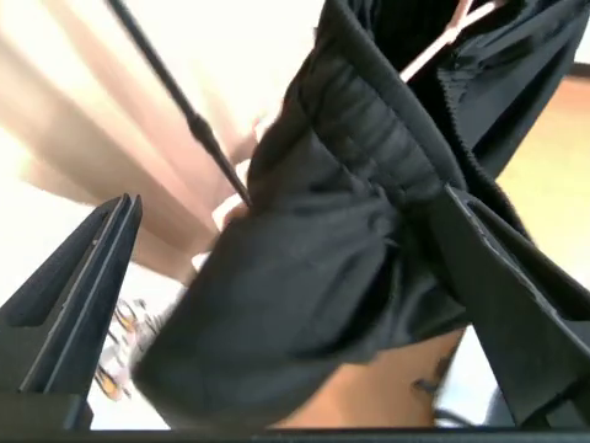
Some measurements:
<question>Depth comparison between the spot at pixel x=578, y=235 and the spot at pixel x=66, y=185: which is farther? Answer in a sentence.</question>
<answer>I think the spot at pixel x=578, y=235.</answer>
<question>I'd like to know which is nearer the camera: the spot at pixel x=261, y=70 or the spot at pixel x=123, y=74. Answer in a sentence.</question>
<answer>I'd say the spot at pixel x=123, y=74.</answer>
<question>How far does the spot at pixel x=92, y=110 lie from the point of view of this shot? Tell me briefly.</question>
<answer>Maybe 75.4 centimetres.</answer>
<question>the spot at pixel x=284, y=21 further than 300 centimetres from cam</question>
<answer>no</answer>
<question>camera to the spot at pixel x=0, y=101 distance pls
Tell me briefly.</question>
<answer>59.0 centimetres from the camera.</answer>
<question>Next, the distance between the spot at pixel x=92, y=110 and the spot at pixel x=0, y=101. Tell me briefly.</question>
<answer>Approximately 18.1 centimetres.</answer>
